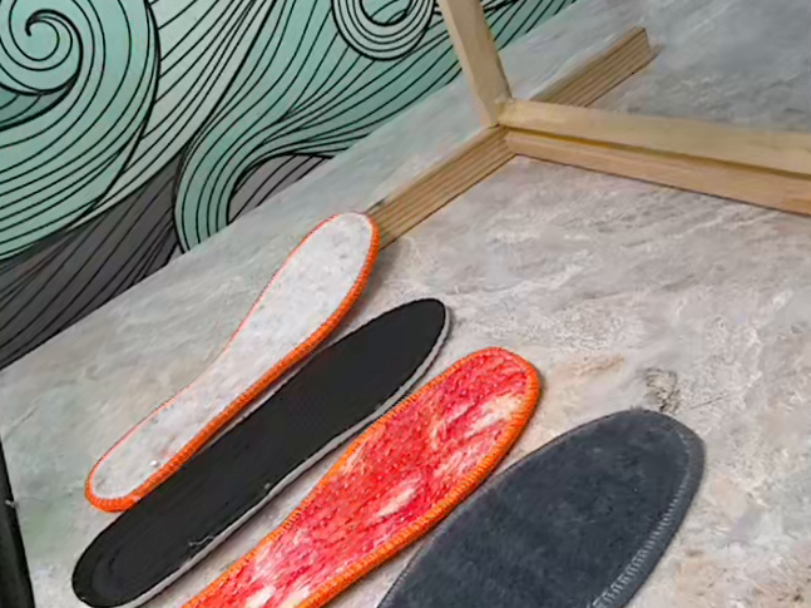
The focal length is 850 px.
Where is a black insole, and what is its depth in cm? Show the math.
Position in the image: (362, 374)
Edges: (79, 598), (445, 306)
Size in the image = √((445 − 79)² + (598 − 306)²) = 468 px
Physical size ≈ 24.6 cm
Distance = focal length × physical size ÷ size in the image = 850 × 24.6 ÷ 468 = 44.7 cm
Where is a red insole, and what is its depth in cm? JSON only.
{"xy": [429, 451], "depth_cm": 39.6}
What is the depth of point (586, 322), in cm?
43.5
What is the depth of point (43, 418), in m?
0.605
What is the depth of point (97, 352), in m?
0.658
